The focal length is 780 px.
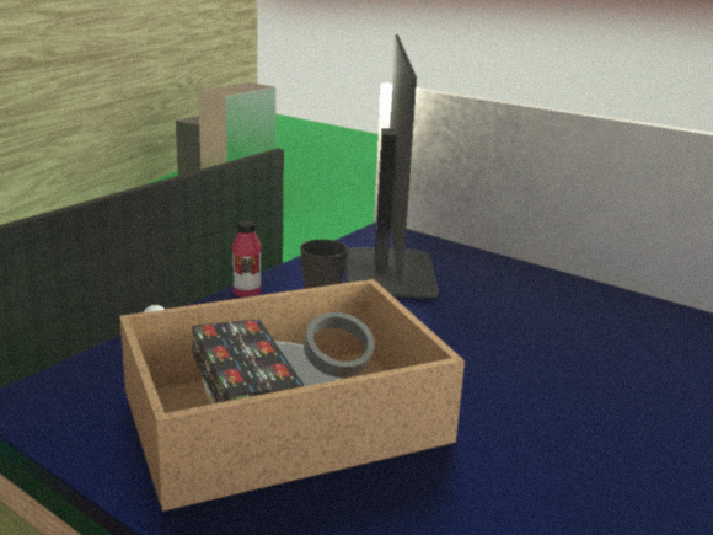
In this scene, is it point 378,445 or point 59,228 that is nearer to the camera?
point 378,445

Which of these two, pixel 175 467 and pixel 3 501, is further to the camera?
pixel 175 467

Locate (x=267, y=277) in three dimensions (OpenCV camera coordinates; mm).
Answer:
(-170, 19, 1472)

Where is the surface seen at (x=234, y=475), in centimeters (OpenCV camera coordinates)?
(-14.0, 23.9, 89.0)

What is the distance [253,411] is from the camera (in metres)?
0.868

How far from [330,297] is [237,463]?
33.6 cm

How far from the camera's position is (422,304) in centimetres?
139.4

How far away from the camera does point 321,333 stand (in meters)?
1.172

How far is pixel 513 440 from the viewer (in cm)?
102.9

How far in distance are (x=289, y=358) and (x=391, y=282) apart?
1.297 feet

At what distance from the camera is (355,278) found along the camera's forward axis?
1460mm

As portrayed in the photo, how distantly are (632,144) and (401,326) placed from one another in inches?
24.04

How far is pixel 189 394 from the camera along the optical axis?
1.082m

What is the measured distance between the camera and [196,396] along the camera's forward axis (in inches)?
42.41

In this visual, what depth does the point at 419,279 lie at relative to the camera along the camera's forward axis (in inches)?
57.80

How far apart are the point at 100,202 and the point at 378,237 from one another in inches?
21.80

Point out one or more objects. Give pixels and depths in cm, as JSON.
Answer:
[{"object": "cup", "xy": [322, 266], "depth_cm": 128.8}, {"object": "bottle", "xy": [246, 261], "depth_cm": 135.9}, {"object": "box", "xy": [241, 360], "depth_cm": 96.2}, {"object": "monitor", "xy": [414, 258], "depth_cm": 156.2}]

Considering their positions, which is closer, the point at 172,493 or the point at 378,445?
the point at 172,493
